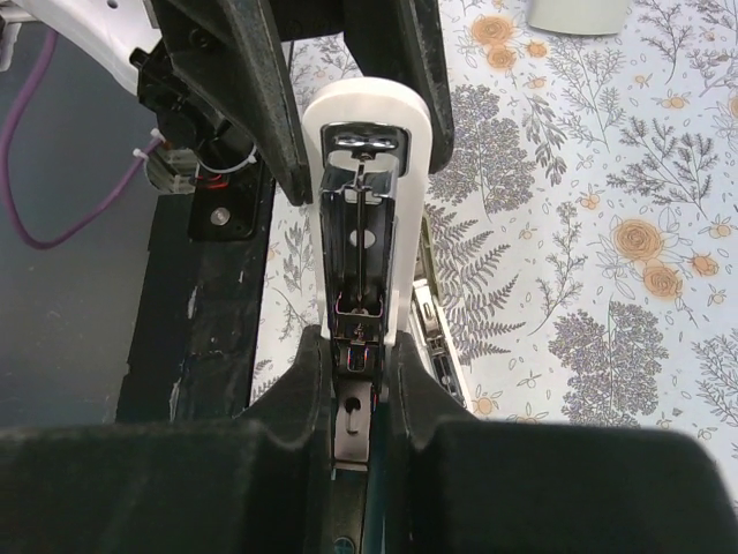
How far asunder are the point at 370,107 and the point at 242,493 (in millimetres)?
82

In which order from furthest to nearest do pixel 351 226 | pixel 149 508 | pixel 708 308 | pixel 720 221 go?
pixel 720 221 → pixel 708 308 → pixel 351 226 → pixel 149 508

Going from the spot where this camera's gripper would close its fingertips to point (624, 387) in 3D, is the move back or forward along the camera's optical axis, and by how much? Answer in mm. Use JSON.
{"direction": "forward", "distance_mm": 203}

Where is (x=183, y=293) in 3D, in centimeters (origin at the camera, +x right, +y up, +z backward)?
(-17.8, -1.1, -43.2)

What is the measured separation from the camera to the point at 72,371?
42.0cm

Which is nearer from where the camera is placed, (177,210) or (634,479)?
(634,479)

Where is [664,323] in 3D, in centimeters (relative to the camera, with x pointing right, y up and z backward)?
(24.0, -3.4, -36.5)

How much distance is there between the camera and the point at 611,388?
1.158 ft

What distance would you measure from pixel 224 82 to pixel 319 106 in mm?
44

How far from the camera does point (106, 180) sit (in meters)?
0.494

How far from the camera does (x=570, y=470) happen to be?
31 millimetres

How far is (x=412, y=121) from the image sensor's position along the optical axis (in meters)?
0.098

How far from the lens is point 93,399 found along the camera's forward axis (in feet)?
1.334

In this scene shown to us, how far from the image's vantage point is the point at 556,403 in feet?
1.164

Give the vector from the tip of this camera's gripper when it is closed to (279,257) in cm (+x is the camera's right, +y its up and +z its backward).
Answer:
(-8.4, 4.2, -28.2)

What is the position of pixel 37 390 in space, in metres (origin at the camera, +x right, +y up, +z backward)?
(-0.309, -0.101, -0.417)

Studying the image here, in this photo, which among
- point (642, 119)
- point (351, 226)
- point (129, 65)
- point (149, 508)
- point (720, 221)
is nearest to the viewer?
point (149, 508)

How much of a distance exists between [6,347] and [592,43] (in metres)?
0.670

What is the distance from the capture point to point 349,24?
141 mm

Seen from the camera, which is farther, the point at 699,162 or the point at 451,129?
the point at 699,162

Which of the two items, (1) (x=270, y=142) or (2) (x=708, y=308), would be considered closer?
(1) (x=270, y=142)

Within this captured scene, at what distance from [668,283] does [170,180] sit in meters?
0.490

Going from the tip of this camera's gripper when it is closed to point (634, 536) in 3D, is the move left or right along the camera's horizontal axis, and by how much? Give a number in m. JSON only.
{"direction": "right", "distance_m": 0.018}

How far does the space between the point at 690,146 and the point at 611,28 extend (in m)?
0.150

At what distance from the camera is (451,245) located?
1.355 ft

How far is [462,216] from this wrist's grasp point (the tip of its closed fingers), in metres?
0.297

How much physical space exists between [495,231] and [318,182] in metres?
0.331
